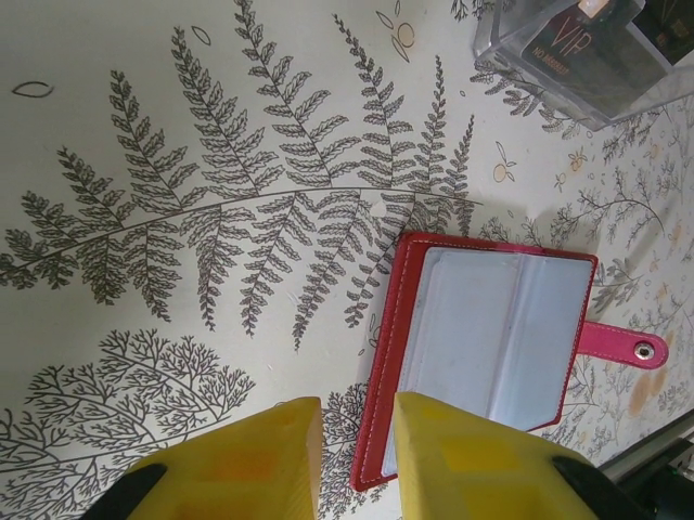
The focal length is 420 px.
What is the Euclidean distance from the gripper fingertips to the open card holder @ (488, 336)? 11.1 cm from the fingertips.
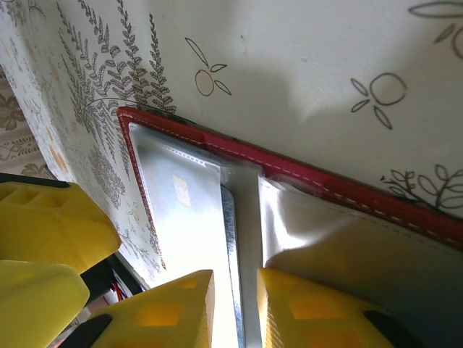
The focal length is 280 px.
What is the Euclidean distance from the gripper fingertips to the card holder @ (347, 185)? 5.2 cm from the fingertips.
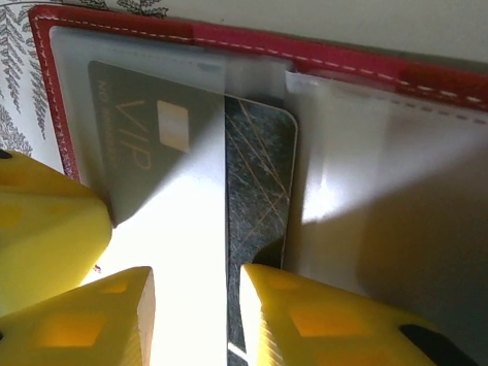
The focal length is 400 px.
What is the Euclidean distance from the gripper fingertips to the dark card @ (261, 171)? 3.2 cm from the fingertips.
